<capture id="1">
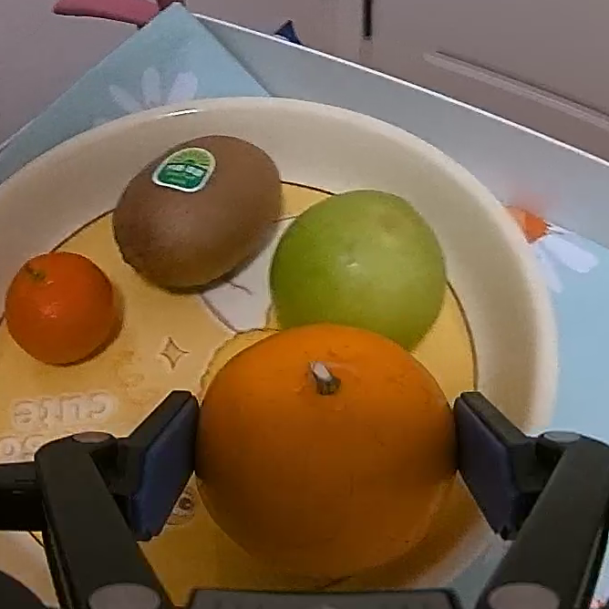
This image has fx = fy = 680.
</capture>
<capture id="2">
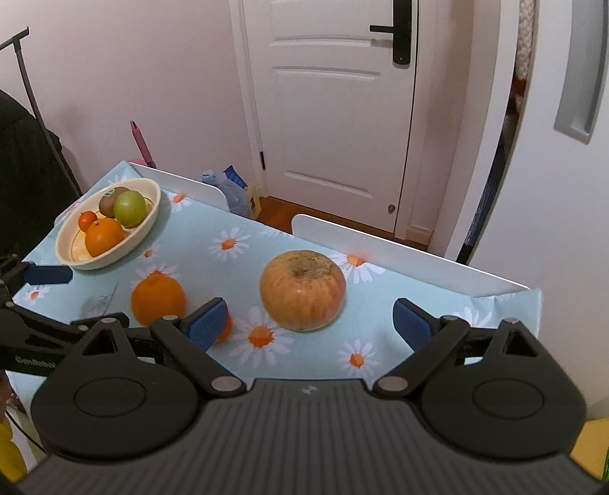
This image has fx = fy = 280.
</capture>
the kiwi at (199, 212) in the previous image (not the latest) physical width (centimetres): 5.9
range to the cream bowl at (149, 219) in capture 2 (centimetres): 33.9
